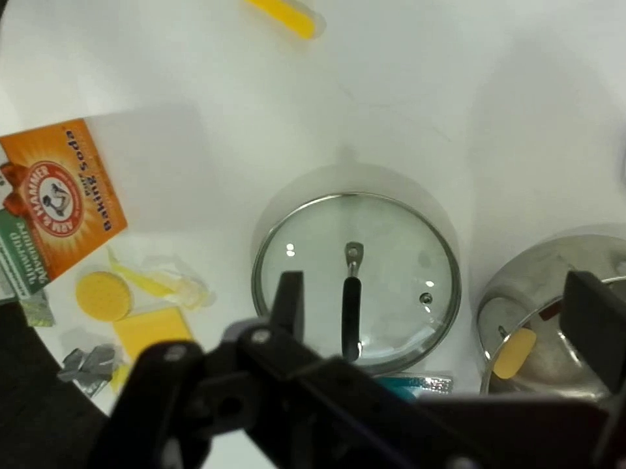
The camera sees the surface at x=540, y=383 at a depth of 15.9 inches.
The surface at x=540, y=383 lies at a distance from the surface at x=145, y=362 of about 15.5 inches.
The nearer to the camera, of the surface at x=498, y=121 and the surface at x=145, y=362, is the surface at x=145, y=362.
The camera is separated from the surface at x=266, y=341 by 4.5 inches.
